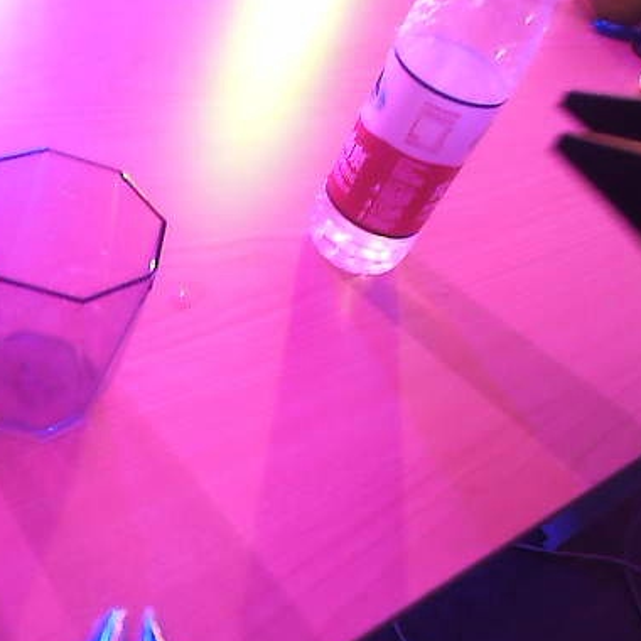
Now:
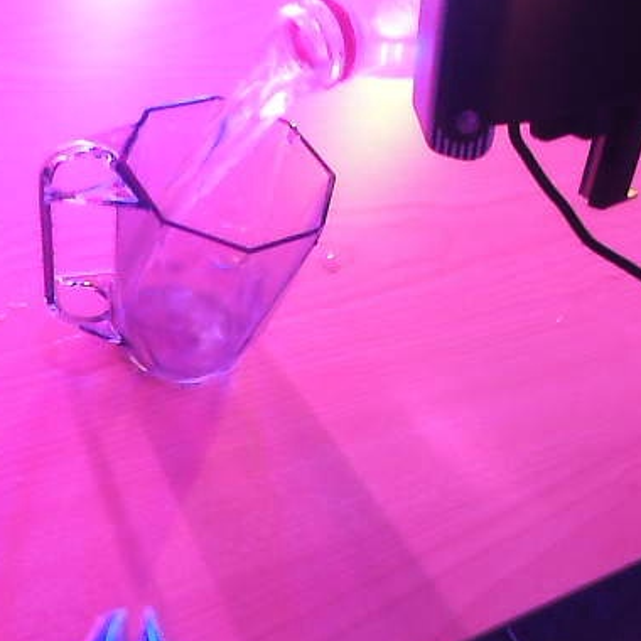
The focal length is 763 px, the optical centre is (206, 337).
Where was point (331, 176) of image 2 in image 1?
[162, 221]
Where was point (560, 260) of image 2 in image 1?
[395, 283]
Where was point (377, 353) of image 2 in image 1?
[230, 386]
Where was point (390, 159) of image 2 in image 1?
[234, 197]
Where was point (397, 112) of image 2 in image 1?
[238, 151]
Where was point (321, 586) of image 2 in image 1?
[186, 623]
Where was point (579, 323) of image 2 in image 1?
[415, 340]
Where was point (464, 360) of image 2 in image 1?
[313, 385]
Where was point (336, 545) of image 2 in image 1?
[199, 580]
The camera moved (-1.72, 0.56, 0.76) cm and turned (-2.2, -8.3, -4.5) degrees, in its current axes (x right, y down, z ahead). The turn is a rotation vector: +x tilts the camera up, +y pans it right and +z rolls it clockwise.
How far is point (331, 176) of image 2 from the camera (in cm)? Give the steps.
In image 1: (162, 221)
Lens distortion: small
Without the rotation = (162, 221) rotated by (2.2, 8.3, 4.5) degrees = (283, 192)
Parallax in x = 283 - 331 = -48 px
Pixels from centre = 283 - 206 = 77 px
Depth = (focal length * move right - pixels from centre * move ahead) / parallax = (763 * (-1.72) - 77 * 0.76) / (-48) = (-1312.36 - 58.52) / (-48) = -1370.88 / (-48) = 28.6 cm
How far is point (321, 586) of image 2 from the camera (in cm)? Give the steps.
In image 1: (186, 623)
Lens distortion: small
Without the rotation = (186, 623) rotated by (2.2, 8.3, 4.5) degrees = (275, 593)
Parallax in x = 275 - 321 = -46 px
Pixels from centre = 275 - 206 = 69 px
Depth = (focal length * move right - pixels from centre * move ahead) / parallax = (763 * (-1.72) - 69 * 0.76) / (-46) = (-1312.36 - 52.44) / (-46) = -1364.8 / (-46) = 29.7 cm
